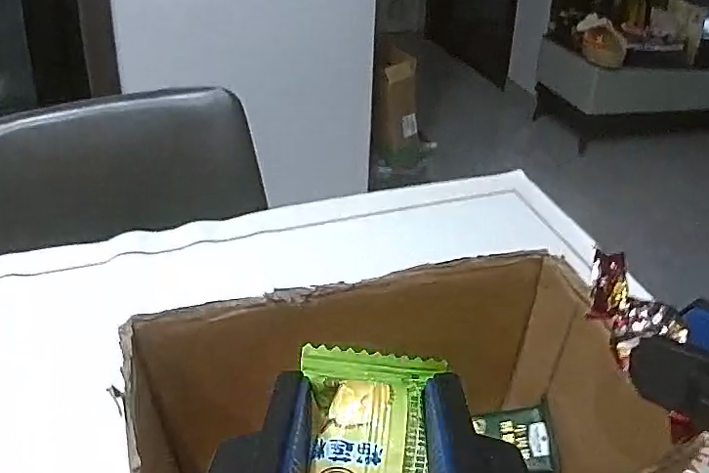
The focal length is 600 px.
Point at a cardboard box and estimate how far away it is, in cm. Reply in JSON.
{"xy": [398, 141], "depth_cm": 160.0}
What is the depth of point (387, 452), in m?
0.113
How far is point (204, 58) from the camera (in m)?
1.269
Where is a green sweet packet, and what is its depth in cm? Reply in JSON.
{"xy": [365, 458], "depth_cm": 11.2}
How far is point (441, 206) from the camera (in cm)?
64.8
